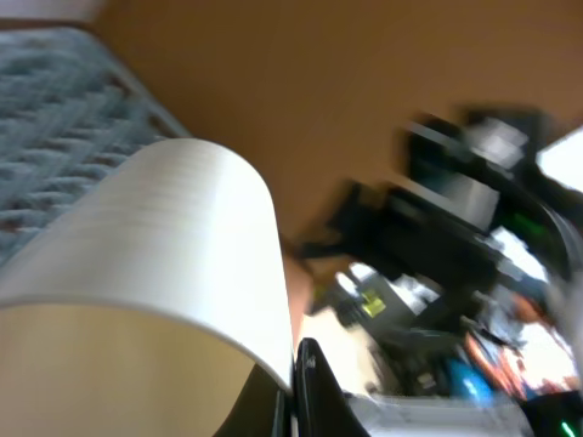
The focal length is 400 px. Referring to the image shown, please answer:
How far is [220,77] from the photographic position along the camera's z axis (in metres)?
0.739

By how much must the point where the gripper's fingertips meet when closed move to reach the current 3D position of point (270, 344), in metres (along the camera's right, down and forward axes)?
(-0.004, -0.012, -0.026)

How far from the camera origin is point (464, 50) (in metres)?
0.680

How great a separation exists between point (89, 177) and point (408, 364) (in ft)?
8.823

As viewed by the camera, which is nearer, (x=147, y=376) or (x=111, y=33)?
(x=147, y=376)

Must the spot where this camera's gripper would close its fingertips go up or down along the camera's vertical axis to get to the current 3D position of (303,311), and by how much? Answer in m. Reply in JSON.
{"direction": "down", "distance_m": 0.170}

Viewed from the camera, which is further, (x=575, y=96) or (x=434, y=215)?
(x=575, y=96)

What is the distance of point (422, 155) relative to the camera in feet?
0.881

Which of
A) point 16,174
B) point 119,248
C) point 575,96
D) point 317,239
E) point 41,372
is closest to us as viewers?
point 119,248

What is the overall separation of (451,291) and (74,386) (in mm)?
219

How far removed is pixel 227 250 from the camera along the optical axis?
80 millimetres

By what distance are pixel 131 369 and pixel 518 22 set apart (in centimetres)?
78.5

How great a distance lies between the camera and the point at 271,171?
81.3 centimetres

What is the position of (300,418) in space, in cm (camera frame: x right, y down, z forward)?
(0.1, 3.2, 6.4)

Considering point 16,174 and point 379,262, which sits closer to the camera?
point 379,262

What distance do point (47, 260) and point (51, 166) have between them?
565mm

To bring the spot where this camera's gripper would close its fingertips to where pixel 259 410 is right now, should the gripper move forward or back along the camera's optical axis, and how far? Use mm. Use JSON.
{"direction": "back", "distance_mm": 33}

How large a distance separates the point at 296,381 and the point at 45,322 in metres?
0.071

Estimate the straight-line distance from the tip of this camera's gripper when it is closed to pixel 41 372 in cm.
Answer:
6.2

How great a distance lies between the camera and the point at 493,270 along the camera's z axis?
0.787 ft

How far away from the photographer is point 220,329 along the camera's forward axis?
2.44 inches

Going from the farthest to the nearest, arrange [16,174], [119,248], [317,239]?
[16,174] → [317,239] → [119,248]

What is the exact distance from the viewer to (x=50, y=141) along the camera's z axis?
0.563 m

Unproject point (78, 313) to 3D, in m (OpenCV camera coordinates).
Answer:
(-0.061, 0.027, 0.112)

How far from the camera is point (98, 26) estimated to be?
72.2 cm

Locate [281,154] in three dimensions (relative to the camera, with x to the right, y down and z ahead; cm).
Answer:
(-2.1, -12.8, 79.4)

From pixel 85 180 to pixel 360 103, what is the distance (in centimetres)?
48.5
